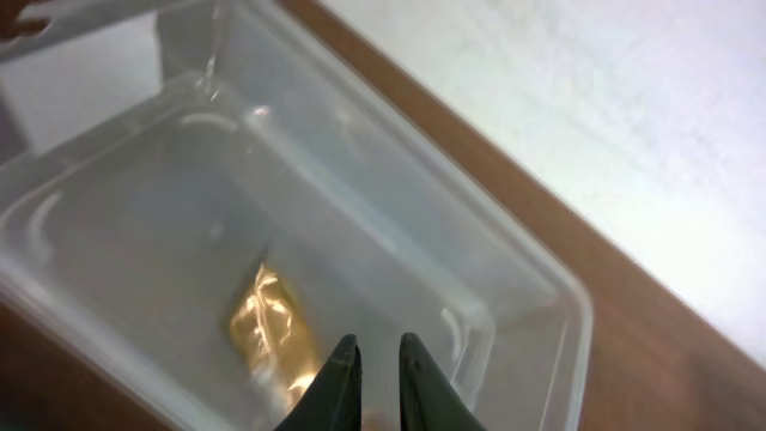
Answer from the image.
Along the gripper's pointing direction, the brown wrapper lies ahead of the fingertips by 12.3 centimetres.
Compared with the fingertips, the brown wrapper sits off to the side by 7.4 centimetres left.
